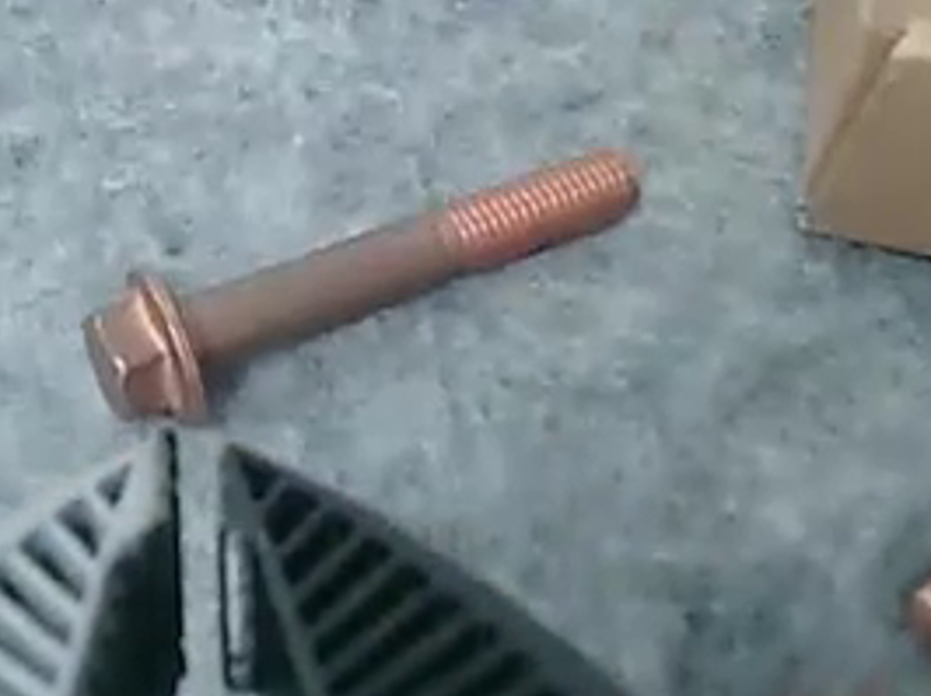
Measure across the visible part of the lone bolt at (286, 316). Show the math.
Actual size ≈ 6.7 cm
Opposite edges: (96, 369), (606, 230)
Size in pixels = √((606 − 96)² + (369 − 230)²) = 529 px
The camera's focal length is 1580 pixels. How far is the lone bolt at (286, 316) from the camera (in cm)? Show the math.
Distance = focal length × actual size / size in pixels = 1580 × 6.7 / 529 = 20.0 cm
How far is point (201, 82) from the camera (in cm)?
21.2
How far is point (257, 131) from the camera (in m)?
0.210
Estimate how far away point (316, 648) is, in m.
0.104
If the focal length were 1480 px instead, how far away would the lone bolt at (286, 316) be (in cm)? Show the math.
Distance = focal length × actual size / size in pixels = 1480 × 6.7 / 529 = 18.7 cm
